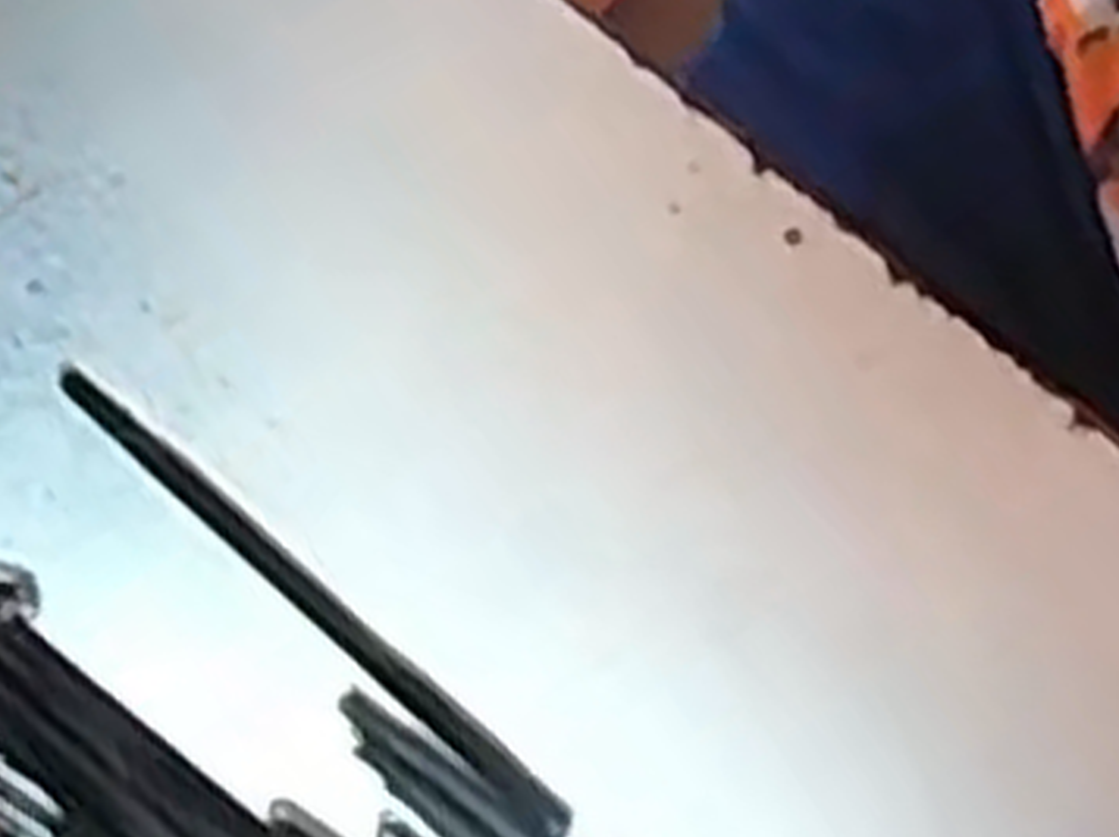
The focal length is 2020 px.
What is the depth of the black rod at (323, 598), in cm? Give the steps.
Edges: (66, 368), (568, 833)
True span ≈ 9.9 cm
Apparent span = √((568 - 66)² + (833 - 368)²) = 684 px
Distance = focal length × true span / apparent span = 2020 × 9.9 / 684 = 29.2 cm
